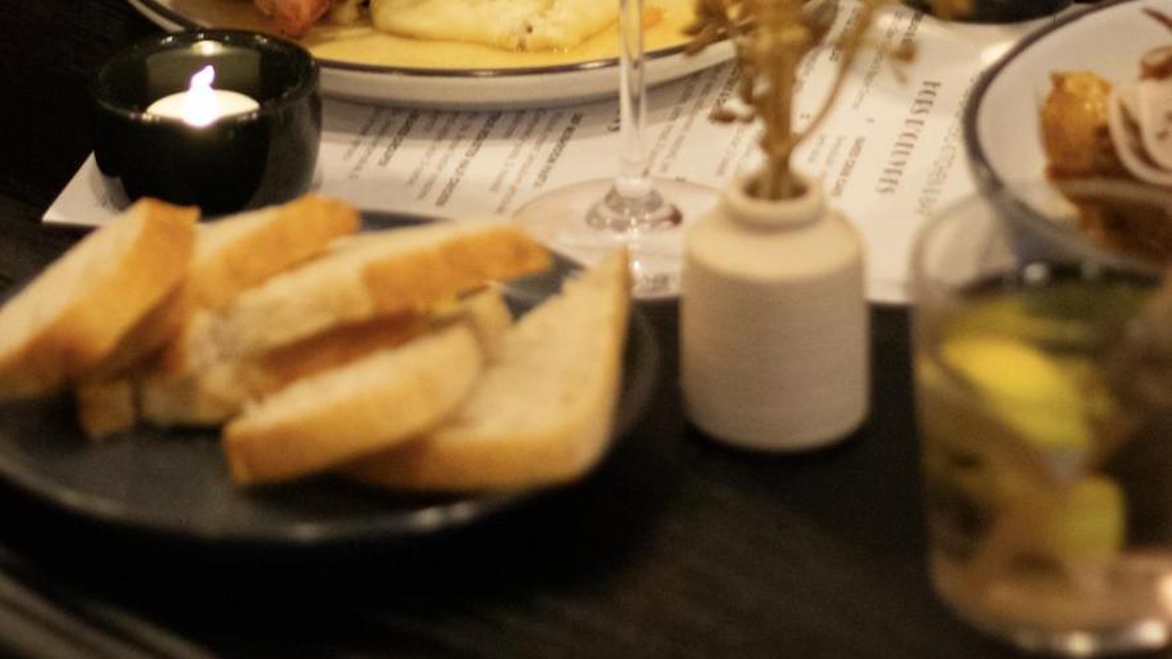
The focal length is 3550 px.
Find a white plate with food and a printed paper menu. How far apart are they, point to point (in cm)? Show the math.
White plate with food: pixel (441, 55), depth: about 118.5 cm
Printed paper menu: pixel (691, 140), depth: about 115.7 cm
Gap in the image plane: about 8.6 cm
Depth gap = 118.5 - 115.7 = 2.8 cm
Straight-line distance = sqrt(gap in the image plane^2 + depth gap^2) = sqrt(8.6^2 + 2.8^2) = 9.0 cm
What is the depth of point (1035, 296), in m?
0.909
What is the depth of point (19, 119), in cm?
118.6
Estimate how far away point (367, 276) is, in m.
0.958
